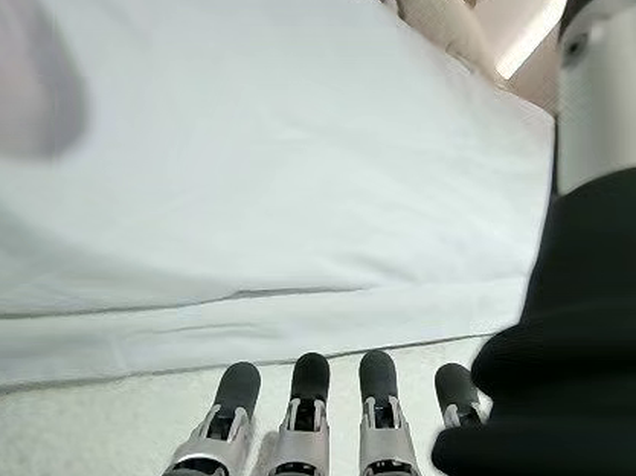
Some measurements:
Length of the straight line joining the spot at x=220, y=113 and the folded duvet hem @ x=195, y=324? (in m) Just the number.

0.185

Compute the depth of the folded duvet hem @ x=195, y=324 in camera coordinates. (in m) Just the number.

0.246

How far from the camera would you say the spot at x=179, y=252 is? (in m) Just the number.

0.265

